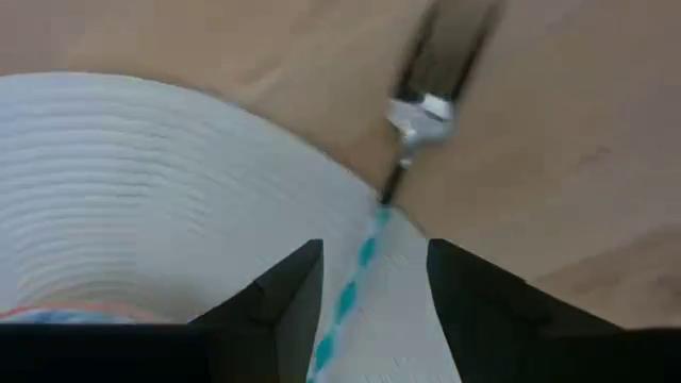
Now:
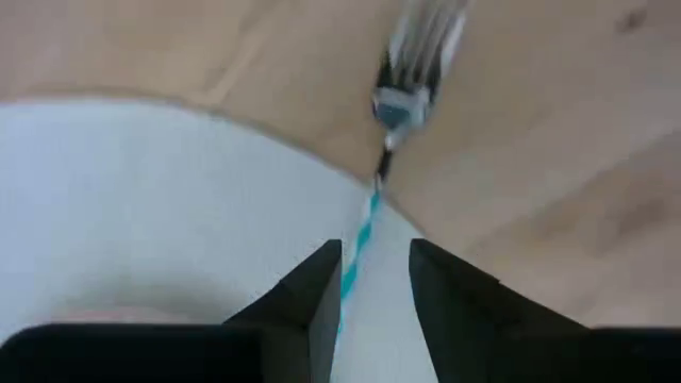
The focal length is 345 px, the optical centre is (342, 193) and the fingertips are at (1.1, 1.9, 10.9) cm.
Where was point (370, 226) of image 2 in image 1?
[374, 242]
